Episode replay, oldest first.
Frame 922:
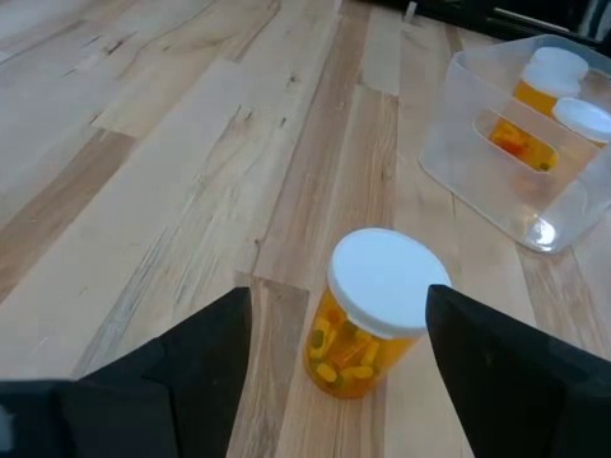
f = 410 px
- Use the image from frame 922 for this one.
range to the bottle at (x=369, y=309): 14.1 centimetres
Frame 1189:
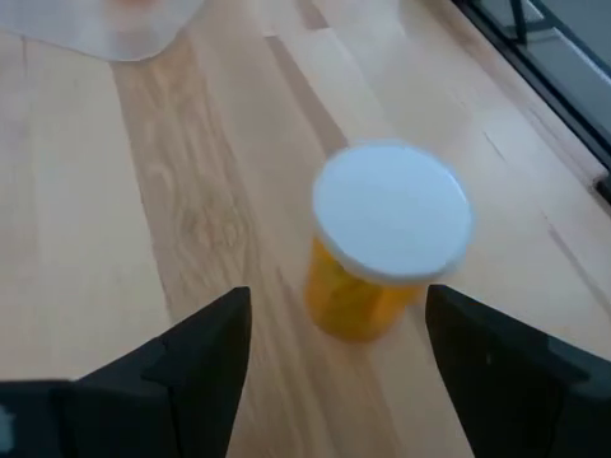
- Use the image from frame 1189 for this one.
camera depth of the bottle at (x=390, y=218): 11.9 centimetres
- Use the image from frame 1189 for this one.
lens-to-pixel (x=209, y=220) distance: 18.9 centimetres
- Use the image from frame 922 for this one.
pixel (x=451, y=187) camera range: 31.5 centimetres
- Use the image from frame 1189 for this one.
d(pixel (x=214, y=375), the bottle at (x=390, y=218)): 6.7 centimetres
